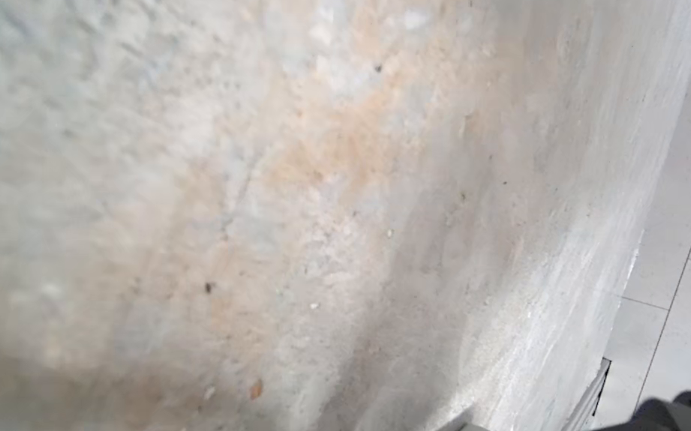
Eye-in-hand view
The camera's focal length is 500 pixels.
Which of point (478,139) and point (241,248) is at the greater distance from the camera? Point (478,139) is farther.
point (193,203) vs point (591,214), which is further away Looks like point (591,214).
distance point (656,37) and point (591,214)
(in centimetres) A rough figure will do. The distance is about 11 centimeters.
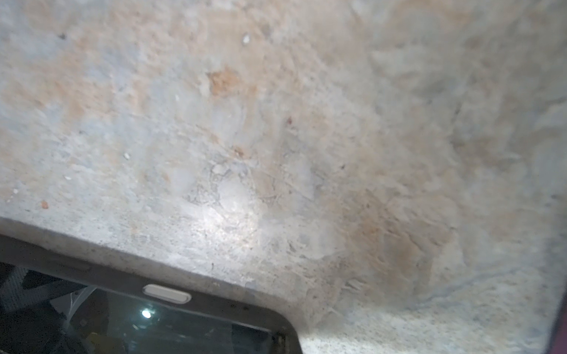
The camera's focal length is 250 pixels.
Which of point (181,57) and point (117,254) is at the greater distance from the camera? Point (117,254) is farther.
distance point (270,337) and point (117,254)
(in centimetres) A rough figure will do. The distance is about 7 centimeters.
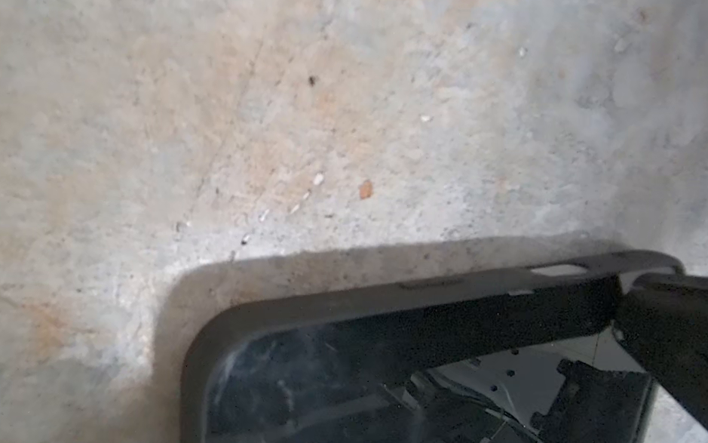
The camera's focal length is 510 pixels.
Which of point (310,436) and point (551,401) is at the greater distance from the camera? Point (551,401) is farther.
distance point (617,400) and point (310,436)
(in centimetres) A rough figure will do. The distance is about 11 centimeters.
